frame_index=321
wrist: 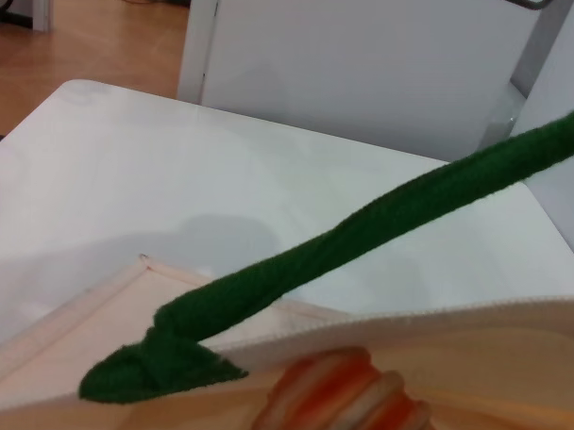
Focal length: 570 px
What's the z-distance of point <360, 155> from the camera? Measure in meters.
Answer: Looks like 0.70m.
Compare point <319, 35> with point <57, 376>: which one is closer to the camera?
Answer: Point <57, 376>.
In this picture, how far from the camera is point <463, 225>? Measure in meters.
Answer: Somewhere near 0.62m.
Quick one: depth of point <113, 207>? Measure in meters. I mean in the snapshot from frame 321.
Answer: 0.50m, roughly.
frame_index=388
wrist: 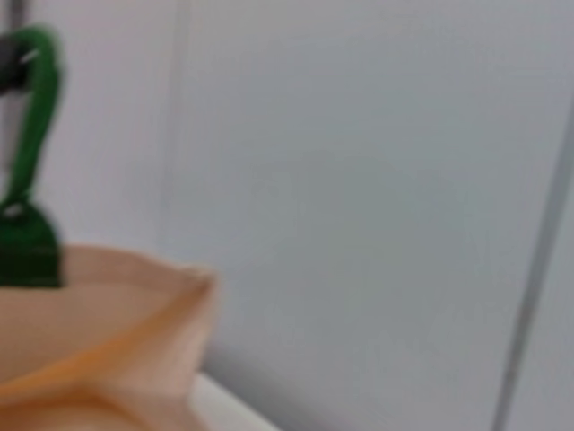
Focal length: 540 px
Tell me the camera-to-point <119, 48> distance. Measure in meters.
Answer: Close to 0.68m.
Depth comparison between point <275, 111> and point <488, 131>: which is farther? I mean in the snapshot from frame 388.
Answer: It would be point <275, 111>.
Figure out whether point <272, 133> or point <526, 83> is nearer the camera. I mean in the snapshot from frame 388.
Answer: Point <526, 83> is closer.
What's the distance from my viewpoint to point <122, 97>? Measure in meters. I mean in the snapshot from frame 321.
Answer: The depth is 0.68m.
